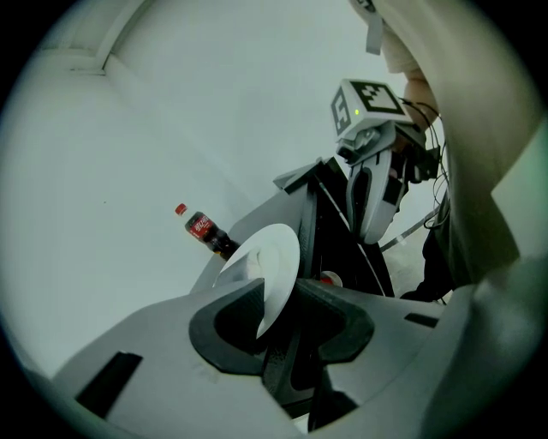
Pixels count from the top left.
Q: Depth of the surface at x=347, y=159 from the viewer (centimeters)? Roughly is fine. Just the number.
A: 16
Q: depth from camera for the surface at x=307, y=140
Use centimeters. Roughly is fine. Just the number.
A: 54
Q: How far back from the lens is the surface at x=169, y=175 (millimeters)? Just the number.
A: 461
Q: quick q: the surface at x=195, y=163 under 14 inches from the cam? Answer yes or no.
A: No
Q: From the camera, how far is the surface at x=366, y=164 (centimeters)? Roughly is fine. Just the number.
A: 13
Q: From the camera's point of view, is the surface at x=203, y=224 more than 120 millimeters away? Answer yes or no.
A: Yes
